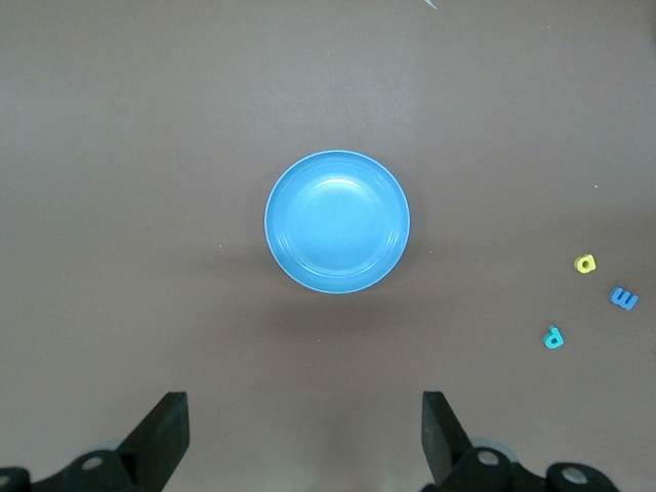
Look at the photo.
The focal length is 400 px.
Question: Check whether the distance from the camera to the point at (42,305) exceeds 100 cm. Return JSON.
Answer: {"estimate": false}

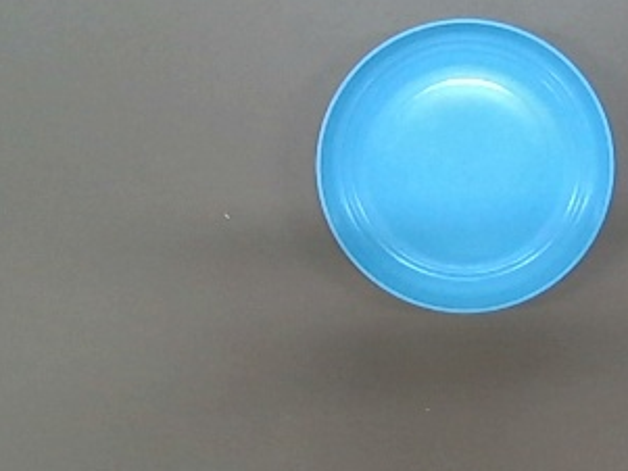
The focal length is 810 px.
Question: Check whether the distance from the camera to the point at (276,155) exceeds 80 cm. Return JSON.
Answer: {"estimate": false}

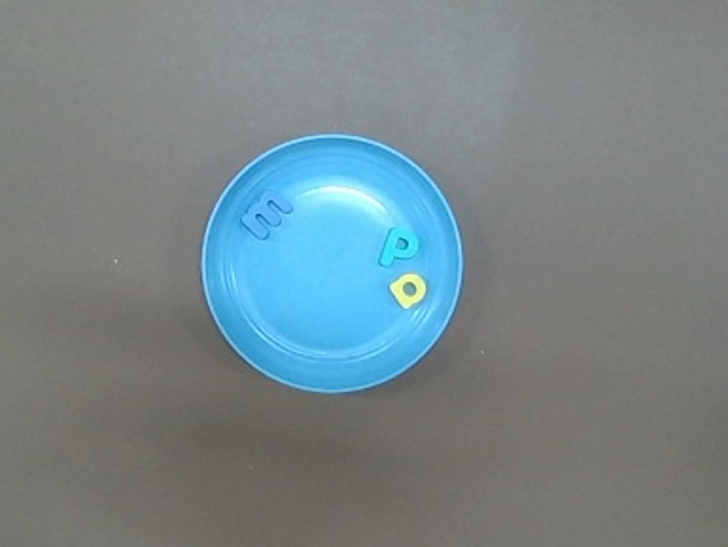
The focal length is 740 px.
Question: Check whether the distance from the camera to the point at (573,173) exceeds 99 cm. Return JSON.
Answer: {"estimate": false}

